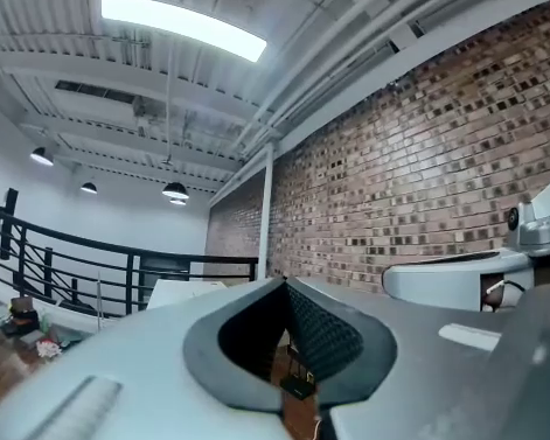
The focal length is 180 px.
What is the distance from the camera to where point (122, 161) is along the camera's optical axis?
4088 millimetres

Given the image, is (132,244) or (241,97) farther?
(132,244)

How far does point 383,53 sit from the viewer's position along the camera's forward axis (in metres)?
1.073

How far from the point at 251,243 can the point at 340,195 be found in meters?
1.834

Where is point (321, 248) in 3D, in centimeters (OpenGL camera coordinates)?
(40.1, -24.8, -150.2)

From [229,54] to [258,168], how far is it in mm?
1838

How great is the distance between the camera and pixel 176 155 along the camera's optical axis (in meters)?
3.249

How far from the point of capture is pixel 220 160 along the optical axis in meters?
3.721

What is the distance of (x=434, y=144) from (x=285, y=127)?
202.2cm

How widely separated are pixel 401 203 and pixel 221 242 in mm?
4372

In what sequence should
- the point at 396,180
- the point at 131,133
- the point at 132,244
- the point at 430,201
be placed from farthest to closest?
1. the point at 132,244
2. the point at 131,133
3. the point at 396,180
4. the point at 430,201

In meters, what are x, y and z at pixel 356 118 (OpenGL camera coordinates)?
(0.686, 0.839, -1.230)

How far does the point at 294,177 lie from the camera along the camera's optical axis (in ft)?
6.471

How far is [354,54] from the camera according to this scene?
0.917 meters

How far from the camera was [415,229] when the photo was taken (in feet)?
2.763

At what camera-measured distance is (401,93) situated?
34.22 inches

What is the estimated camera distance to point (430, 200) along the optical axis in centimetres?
76.8

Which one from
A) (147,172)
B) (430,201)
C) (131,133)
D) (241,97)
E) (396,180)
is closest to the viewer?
(430,201)

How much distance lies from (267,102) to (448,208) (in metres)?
1.798

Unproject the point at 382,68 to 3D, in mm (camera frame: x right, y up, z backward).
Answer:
(876, 1212, -963)

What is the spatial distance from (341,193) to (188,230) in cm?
570.2

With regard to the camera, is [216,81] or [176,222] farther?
[176,222]
